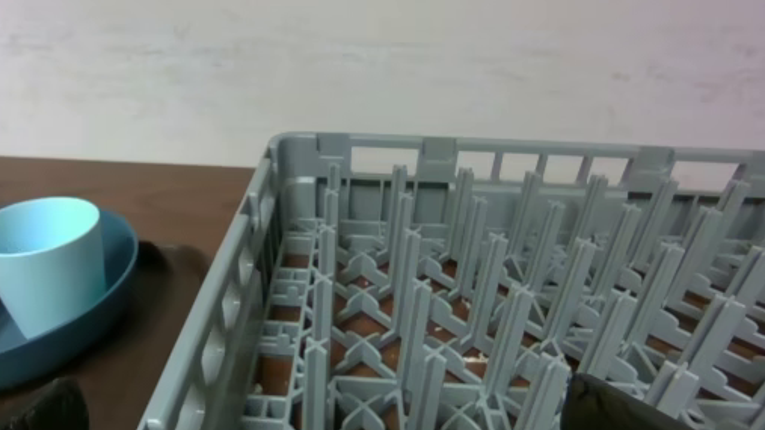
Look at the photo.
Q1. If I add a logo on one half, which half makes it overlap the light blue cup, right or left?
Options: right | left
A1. left

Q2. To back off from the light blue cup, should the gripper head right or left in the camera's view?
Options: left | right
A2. right

